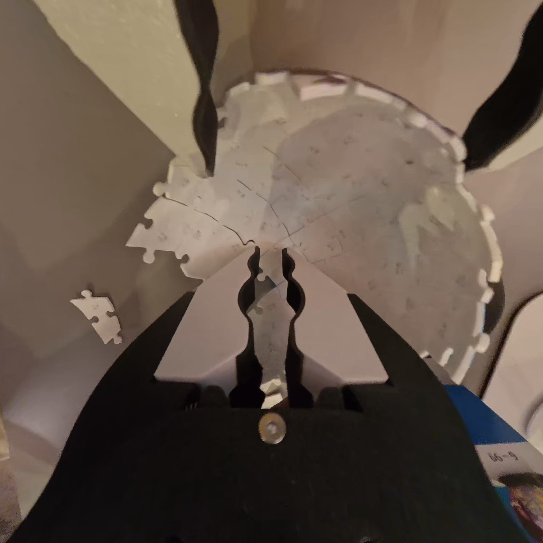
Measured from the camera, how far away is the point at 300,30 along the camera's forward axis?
128 mm

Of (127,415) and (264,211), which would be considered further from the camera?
(264,211)

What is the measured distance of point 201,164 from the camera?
65 mm

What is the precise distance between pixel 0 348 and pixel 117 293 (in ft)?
0.363

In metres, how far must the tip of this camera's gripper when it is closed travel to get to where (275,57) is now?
0.111

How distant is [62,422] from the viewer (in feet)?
0.660

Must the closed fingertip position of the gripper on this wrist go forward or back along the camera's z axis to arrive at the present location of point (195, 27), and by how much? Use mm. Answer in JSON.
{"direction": "back", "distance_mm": 115}

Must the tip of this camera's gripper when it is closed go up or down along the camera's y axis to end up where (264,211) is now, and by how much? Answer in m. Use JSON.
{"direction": "up", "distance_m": 0.022}

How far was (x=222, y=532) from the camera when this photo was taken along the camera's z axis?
0.037m

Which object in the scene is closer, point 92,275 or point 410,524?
point 410,524

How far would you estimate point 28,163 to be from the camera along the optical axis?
14.6 cm

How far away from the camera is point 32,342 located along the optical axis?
18.0 centimetres

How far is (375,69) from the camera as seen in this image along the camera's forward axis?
5.25 inches

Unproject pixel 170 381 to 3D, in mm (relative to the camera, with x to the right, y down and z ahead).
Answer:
(-28, 30, 62)

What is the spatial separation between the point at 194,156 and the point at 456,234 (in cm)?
9.2

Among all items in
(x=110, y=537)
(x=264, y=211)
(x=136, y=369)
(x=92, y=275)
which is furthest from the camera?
(x=92, y=275)

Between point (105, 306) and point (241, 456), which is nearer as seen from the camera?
point (241, 456)

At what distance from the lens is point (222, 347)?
0.072 metres

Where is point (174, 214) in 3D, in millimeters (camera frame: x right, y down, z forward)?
(-50, -29, 116)

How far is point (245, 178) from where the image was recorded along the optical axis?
0.385 feet

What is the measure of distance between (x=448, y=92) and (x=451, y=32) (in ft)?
0.097

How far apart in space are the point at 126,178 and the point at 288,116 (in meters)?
0.124

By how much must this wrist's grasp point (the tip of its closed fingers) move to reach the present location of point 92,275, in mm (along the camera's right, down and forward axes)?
(-131, 18, 14)

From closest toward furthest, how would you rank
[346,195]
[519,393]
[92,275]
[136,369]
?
[136,369]
[346,195]
[92,275]
[519,393]

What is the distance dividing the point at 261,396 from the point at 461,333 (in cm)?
15.4

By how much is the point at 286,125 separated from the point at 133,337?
0.183 metres

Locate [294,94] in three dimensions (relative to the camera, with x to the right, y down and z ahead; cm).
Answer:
(0.7, -5.2, 6.7)
